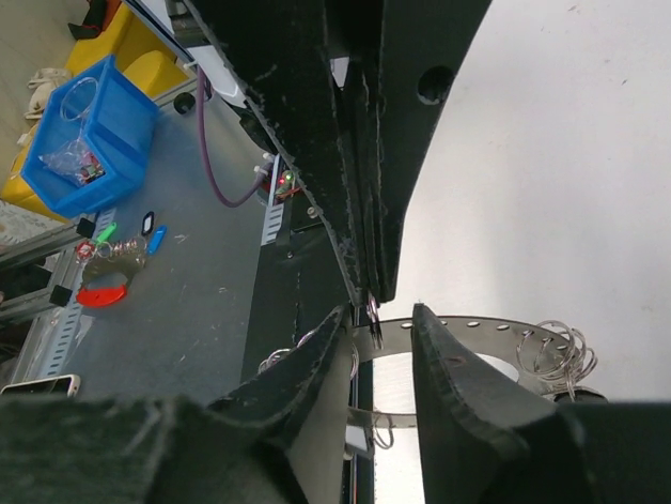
The blue bin at (122,118) sits toward which compass direction, east or west, if this photo was taken with the camera level and looking south?
Options: west | east
-> east
Suppose a sheet of paper hides the photo's right half. Would most of the phone be hidden?
Options: yes | no
-> no
